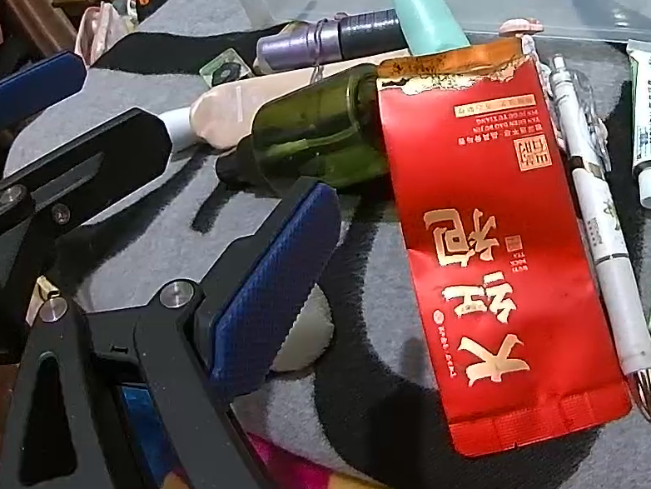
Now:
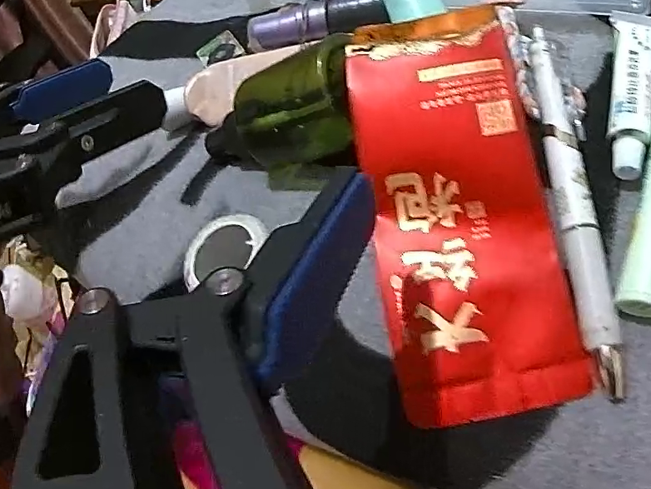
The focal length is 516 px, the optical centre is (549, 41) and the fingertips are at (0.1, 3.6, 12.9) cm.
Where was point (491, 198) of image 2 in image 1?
[528, 232]
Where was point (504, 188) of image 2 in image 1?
[541, 222]
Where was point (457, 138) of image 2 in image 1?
[494, 173]
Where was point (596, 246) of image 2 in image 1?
[629, 274]
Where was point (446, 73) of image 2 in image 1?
[482, 109]
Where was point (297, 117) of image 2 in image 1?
[316, 145]
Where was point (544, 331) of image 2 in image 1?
[583, 358]
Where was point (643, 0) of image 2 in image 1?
out of view
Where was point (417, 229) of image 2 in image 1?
[456, 264]
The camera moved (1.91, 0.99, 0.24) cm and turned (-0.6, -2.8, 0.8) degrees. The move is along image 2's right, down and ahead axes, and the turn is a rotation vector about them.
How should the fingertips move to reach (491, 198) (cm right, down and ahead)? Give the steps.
Match in image 1: (528, 232)
Lens distortion: small
Corrected for the turn = (528, 232) rotated by (0.6, 2.8, -0.8) degrees = (556, 226)
Shift in x = 556 - 491 = 65 px
Pixels from centre = 556 - 549 = 7 px
Depth = (focal length · move right - pixels from centre · move ahead) / shift = (516 · 1.91 - 7 · 0.24) / 65 = (985.56 - 1.68) / 65 = 983.88 / 65 = 15.1 cm
Right of the camera ≈ -1.8 cm
Down from the camera ≈ 4.8 cm
Offset = (right, down, depth) - fingertips = (-1.8, 4.8, 15.1) - (0.1, 3.6, 12.9) = (-1.9, 1.2, 2.2) cm
Is that point where the fingertips would close? no
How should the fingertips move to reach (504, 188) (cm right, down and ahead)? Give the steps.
Match in image 1: (541, 222)
Lens distortion: small
Corrected for the turn = (541, 222) rotated by (0.6, 2.8, -0.8) degrees = (569, 216)
Shift in x = 569 - 504 = 65 px
Pixels from centre = 569 - 549 = 20 px
Depth = (focal length · move right - pixels from centre · move ahead) / shift = (516 · 1.91 - 20 · 0.24) / 65 = (985.56 - 4.8) / 65 = 980.76 / 65 = 15.1 cm
Right of the camera = (x - centre x) · depth / focal length = (504 - 549) · 15.1 / 516 = -1.3 cm
Down from the camera = (y - centre y) · depth / focal length = (188 - 41) · 15.1 / 516 = 4.3 cm
Offset = (right, down, depth) - fingertips = (-1.3, 4.3, 15.1) - (0.1, 3.6, 12.9) = (-1.4, 0.7, 2.2) cm
Is that point where the fingertips would close? no
